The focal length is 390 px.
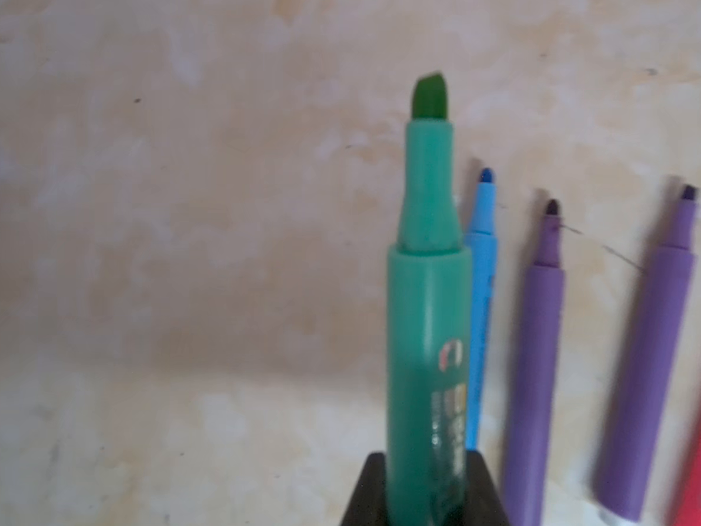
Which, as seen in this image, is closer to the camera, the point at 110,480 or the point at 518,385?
the point at 518,385

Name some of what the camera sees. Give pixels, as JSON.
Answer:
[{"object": "teal pen", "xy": [428, 318]}]

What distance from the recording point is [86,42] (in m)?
0.19

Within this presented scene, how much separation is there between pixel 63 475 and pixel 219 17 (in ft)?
0.61

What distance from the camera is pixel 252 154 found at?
0.18m

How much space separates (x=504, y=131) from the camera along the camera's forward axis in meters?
0.16

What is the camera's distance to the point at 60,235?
7.44 inches

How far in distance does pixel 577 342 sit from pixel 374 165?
0.11m

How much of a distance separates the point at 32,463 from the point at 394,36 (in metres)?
0.22

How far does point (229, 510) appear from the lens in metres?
0.17

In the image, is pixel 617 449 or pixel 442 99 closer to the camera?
pixel 442 99

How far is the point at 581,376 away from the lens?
0.14m

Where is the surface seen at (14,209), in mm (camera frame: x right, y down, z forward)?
(-137, -22, 193)

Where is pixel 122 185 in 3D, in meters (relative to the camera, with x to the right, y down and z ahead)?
(-0.093, -0.031, 0.186)

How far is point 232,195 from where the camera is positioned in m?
0.18

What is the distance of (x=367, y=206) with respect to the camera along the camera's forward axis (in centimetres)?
16.5

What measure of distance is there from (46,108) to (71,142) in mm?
19

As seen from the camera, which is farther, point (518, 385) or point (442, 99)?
point (518, 385)
